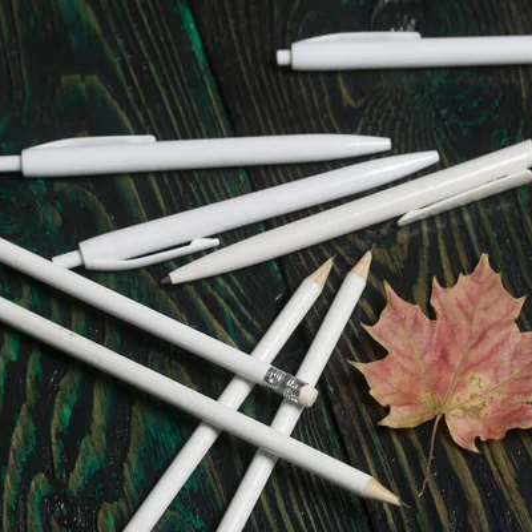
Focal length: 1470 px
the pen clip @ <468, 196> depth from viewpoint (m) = 0.530
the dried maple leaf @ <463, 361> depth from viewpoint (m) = 0.502
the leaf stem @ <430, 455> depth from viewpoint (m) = 0.494
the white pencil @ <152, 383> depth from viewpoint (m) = 0.488
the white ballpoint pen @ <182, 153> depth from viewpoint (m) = 0.540
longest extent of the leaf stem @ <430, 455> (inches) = 1.1
